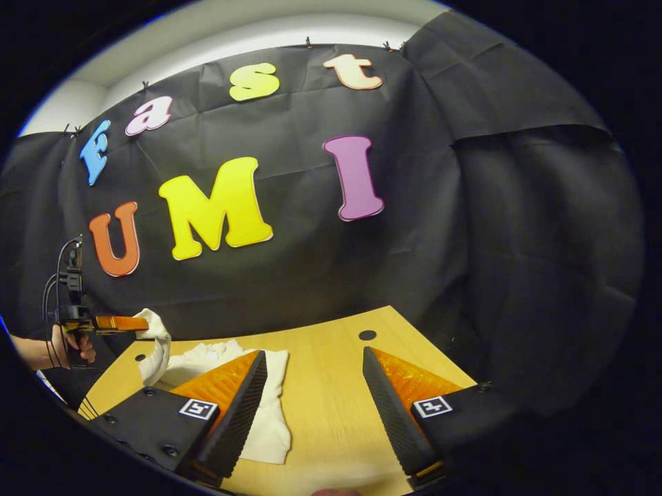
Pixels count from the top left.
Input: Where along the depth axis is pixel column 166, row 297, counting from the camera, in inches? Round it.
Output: It's about 24in away.
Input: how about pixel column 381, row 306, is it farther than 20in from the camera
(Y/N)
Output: Y
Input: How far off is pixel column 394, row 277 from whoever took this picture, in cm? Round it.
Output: 76cm or so.
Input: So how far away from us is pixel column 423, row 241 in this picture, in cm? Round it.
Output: 74cm.
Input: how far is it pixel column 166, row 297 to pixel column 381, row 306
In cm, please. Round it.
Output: Approximately 80cm.
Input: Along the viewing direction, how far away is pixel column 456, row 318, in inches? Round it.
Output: Depth: 32in.
